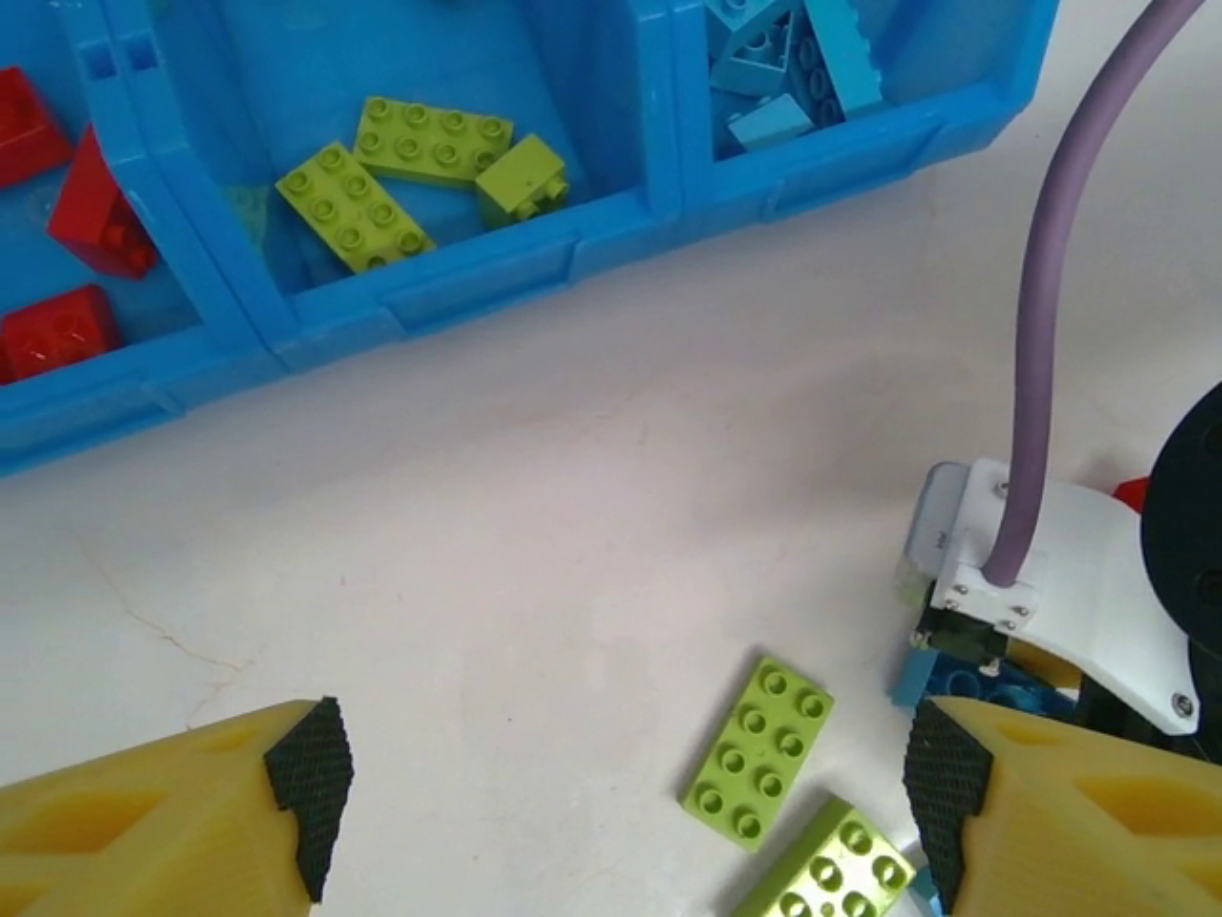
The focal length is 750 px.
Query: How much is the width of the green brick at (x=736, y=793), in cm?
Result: 3.3 centimetres
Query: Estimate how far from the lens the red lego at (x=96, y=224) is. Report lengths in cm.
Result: 27.2 centimetres
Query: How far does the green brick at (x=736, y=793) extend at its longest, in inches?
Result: 2.5 inches
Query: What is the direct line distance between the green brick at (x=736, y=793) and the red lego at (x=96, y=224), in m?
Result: 0.313 metres
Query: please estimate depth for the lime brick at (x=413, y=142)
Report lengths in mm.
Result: 312 millimetres
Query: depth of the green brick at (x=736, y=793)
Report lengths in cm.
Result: 27.3 centimetres
